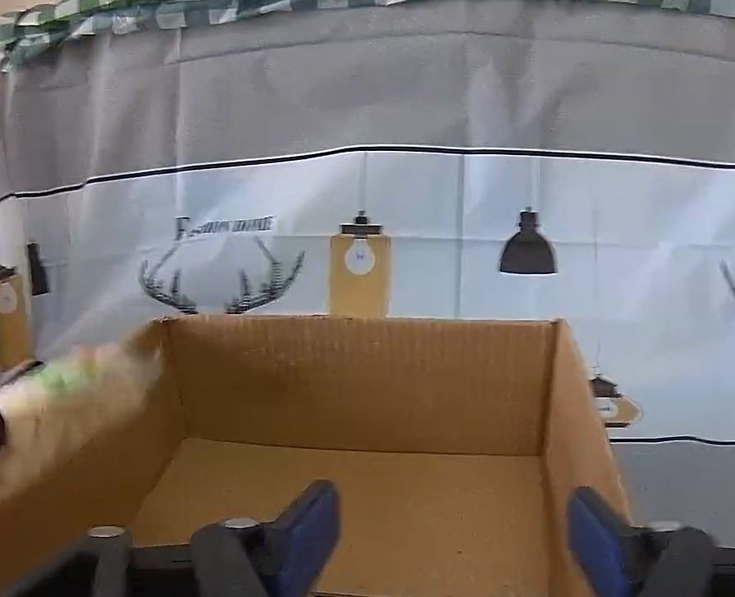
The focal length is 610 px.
(1) depth of the spot at (34, 130)
Give it in cm. Round it.
Solution: Close to 66 centimetres.
(2) Along the viewing direction, how far away is the spot at (248, 8), in cm? Round it.
Solution: Approximately 61 centimetres.
(3) depth of the spot at (518, 79)
Give it in cm. Round it.
Solution: About 58 centimetres from the camera.
(4) Which is nearer to the camera, would you say: the spot at (120, 427) or the spot at (333, 370)?
Solution: The spot at (120, 427), by the look of it.
(5) How far is the spot at (186, 440) from me, looking through this camera, in cm? Round it.
Solution: About 44 centimetres.
(6) Give the 3D distance separating the spot at (315, 317) and the spot at (120, 427). Give it in cm. Round it.
Solution: roughly 14 centimetres
(7) What's the depth to the spot at (315, 317), in cm? Round it.
Solution: About 39 centimetres.
(8) I'm wondering how far the spot at (518, 79) is from the spot at (248, 8). Give it in cm. Round it.
Solution: My estimate is 30 centimetres.
